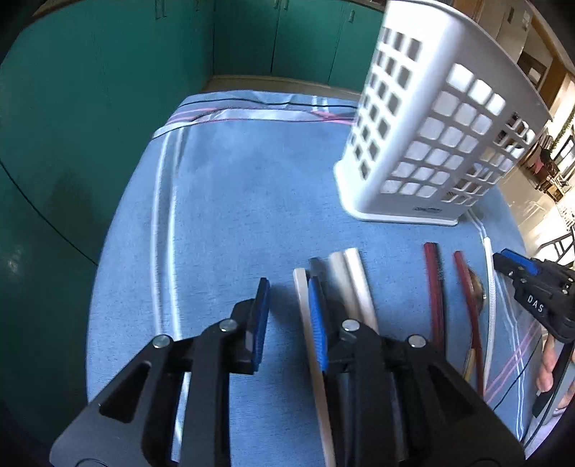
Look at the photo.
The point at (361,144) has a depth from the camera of 145 mm.
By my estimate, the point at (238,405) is 92 mm from the camera.
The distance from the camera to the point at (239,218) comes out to 154 mm.
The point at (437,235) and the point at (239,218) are 176 mm apart.
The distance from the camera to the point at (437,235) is 174 mm.
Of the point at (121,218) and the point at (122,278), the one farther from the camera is the point at (121,218).
